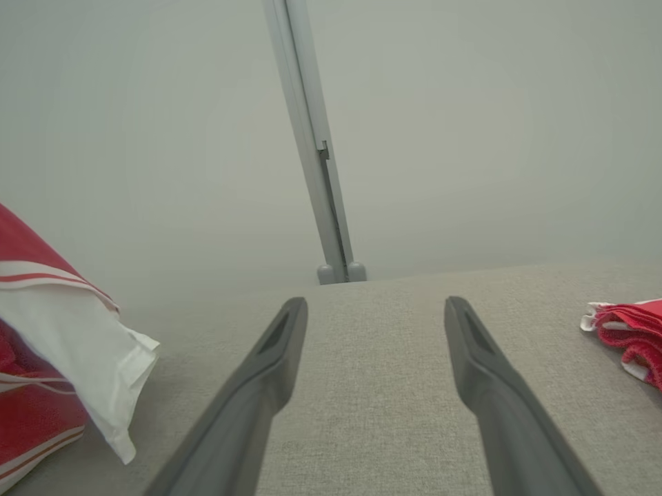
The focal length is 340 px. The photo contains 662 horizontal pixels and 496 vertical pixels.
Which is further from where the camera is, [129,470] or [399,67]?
[399,67]

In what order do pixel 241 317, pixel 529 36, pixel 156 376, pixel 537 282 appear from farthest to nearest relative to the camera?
1. pixel 529 36
2. pixel 241 317
3. pixel 537 282
4. pixel 156 376

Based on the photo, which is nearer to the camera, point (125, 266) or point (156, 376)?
point (156, 376)

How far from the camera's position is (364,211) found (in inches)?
28.29

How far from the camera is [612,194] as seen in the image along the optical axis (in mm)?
611

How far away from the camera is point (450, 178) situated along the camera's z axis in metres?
0.656

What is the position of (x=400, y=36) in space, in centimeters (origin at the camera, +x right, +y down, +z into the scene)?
(11.4, -34.8, 57.3)

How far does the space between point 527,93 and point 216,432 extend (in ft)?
2.270

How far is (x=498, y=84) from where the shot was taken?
1.883 ft

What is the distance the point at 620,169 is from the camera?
0.590m

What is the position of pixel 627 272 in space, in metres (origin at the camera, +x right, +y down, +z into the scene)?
(0.338, 0.026, 0.348)

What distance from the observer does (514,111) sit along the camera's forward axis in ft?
1.922

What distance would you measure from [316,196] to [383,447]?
57.3 cm

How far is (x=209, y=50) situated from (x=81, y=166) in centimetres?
38.4

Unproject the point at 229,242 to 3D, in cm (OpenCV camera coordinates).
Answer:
(-22.8, -1.0, 80.4)

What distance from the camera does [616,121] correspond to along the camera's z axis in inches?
22.05

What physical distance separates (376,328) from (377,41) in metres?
0.493

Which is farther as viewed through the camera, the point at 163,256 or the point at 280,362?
the point at 163,256

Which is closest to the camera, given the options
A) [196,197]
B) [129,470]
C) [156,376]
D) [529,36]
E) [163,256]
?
[129,470]

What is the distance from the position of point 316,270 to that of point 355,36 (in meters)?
0.465

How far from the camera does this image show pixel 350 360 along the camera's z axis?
0.970ft

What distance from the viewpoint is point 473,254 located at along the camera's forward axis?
717 mm

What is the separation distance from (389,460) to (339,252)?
59.8cm
